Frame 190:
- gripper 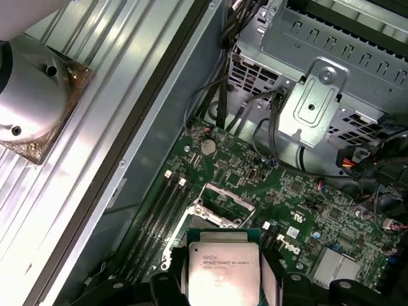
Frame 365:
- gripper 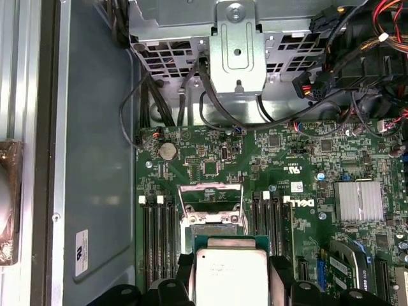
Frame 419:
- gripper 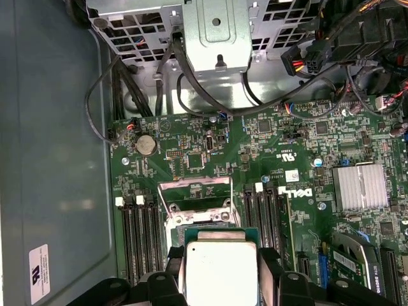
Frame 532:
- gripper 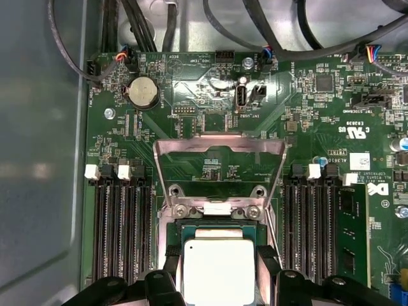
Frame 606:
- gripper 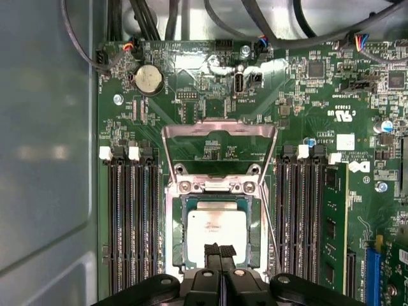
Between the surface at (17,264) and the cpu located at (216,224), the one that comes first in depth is the surface at (17,264).
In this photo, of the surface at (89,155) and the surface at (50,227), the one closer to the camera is the surface at (50,227).
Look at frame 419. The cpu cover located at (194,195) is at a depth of 25.7 cm.
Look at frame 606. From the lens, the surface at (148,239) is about 18.9 cm away.
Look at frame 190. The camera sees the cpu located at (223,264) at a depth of 14.5 cm.
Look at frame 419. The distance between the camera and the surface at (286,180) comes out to 25.5 cm.
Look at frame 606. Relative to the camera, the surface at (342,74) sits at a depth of 18.3 cm.
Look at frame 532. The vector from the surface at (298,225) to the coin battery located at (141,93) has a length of 13.4 cm.
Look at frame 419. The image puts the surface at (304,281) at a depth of 10.2 cm.
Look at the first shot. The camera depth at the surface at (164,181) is 32.5 cm.
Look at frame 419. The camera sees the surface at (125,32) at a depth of 21.6 cm.
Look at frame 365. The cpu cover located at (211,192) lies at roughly 28.9 cm from the camera.
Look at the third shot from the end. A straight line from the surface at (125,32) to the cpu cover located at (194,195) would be 16.3 cm long.
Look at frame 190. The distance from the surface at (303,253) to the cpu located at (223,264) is 21.0 cm.
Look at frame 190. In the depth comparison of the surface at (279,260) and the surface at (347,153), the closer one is the surface at (279,260).
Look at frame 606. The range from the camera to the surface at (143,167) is 18.6 cm.
